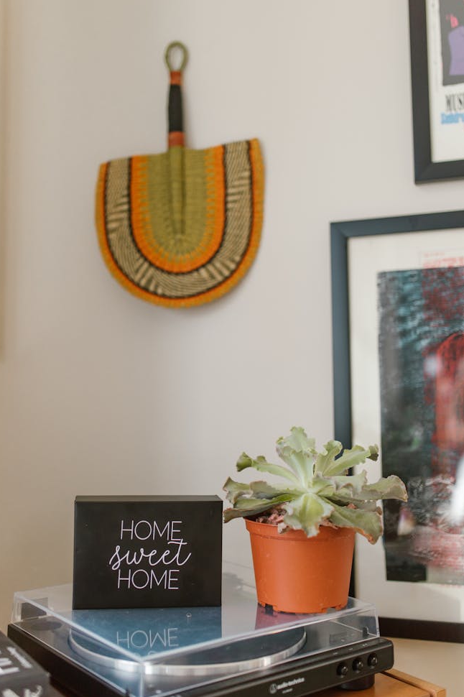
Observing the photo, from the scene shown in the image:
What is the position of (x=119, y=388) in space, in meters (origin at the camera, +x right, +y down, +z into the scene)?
(-0.19, 0.07, 1.20)

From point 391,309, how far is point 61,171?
621 mm

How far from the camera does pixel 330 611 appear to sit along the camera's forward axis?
2.62ft

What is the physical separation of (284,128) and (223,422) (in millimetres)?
464

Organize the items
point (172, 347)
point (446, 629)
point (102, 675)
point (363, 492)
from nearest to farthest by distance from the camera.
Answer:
point (102, 675), point (363, 492), point (446, 629), point (172, 347)

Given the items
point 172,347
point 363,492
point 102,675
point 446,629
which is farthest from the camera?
point 172,347

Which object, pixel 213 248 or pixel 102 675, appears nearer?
pixel 102 675

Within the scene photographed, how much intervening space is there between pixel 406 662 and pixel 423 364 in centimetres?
41

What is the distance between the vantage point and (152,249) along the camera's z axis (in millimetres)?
1156

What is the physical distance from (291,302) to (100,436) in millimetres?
390

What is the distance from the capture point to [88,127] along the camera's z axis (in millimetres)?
1243

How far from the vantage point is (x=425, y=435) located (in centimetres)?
101

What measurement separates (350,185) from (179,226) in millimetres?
272

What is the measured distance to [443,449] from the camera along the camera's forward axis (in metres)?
1.00

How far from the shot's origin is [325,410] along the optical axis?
3.52ft

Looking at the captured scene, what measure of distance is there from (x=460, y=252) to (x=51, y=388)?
70 cm

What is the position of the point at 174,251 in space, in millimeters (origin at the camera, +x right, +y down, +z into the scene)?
(-91, -154, 1143)

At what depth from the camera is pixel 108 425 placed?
1198 millimetres

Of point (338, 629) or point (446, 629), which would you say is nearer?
point (338, 629)

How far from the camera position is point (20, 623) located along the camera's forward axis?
0.85 m

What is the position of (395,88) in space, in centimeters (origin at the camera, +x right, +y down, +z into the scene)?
(24, -38, 107)

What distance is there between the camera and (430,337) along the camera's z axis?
1.02 m

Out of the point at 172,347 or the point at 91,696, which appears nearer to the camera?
the point at 91,696
